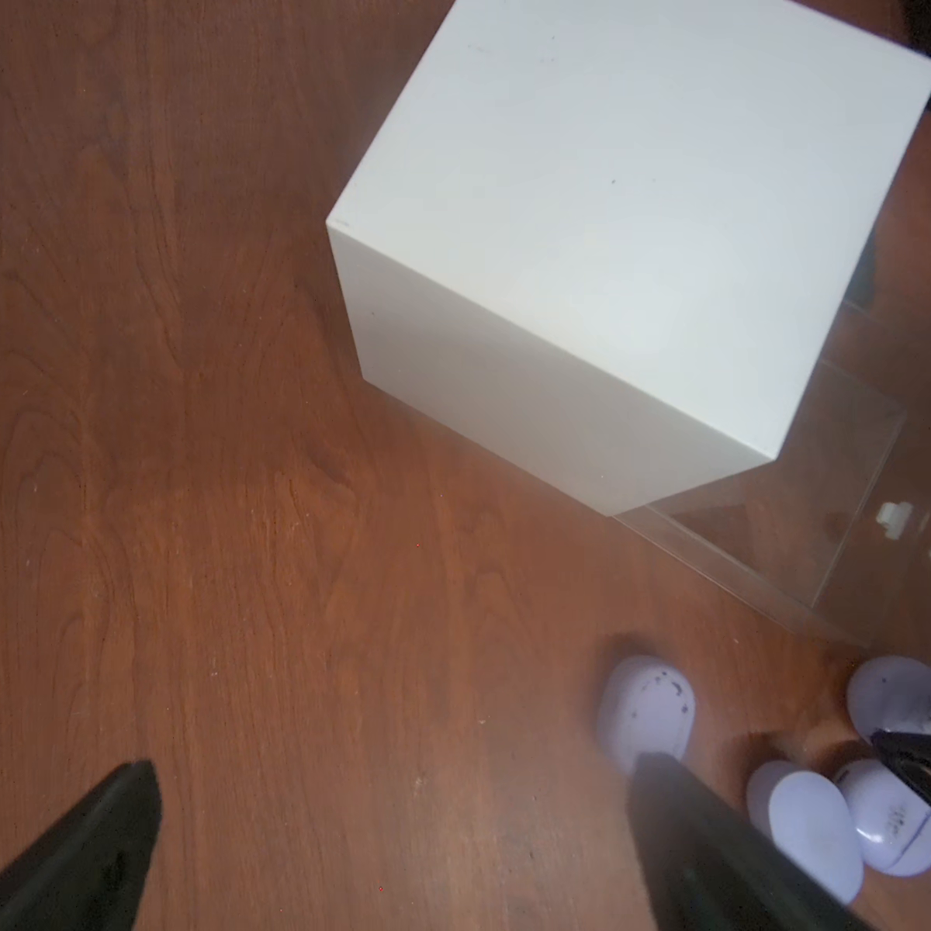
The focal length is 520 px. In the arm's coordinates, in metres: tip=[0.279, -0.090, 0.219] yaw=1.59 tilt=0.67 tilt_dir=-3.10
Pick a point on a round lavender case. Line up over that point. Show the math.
Round lavender case: pixel (903, 697)
Spot straight below the gripper: (407, 645)
Offset right in the picture ≈ 0.259 m
Offset up in the picture ≈ -0.025 m
Picture right, in the arm's axes = (cos(yaw), sin(yaw)) = (cos(1.59), sin(1.59)) = (-0.019, 1.000)
Picture up, in the arm's axes = (-sin(yaw), cos(yaw)) = (-1.000, -0.019)
Move = offset right × picture right + offset up × picture up = 0.259 × (-0.019, 1.000) + (-0.025) × (-1.000, -0.019) = (0.020, 0.259) m
Target = tip + move = (0.279, -0.090) + (0.020, 0.259) = (0.299, 0.169) m
Distance to move = √(0.020² + 0.259²) = 0.260 m
Already lined up (within 0.02 m)? 0.260 ≥ 0.02, so no
